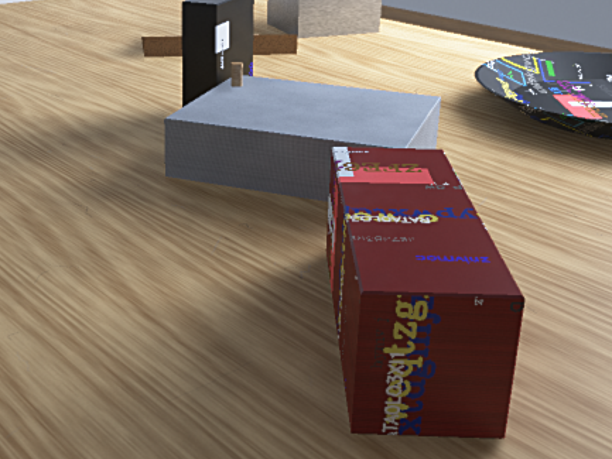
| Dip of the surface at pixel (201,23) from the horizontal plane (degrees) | 90 |
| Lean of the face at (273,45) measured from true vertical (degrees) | 0 |
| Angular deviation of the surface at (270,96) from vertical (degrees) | 90 |
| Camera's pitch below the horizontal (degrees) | 24 |
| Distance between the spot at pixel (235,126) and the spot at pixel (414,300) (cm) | 22 |
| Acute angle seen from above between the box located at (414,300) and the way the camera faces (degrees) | 3 |
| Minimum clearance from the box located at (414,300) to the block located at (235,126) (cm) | 5 |
